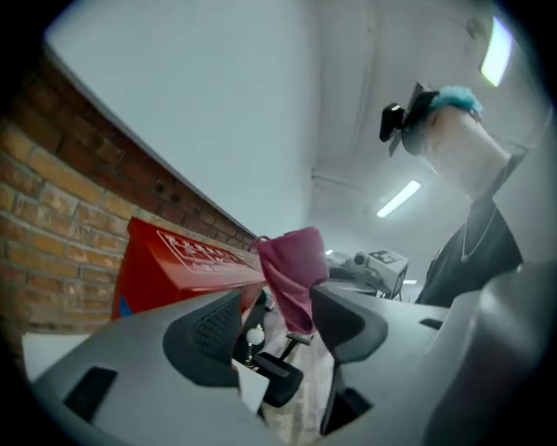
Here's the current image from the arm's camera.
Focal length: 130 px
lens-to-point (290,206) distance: 146.7 cm
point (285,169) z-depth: 98.3 cm
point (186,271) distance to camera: 14.3 cm
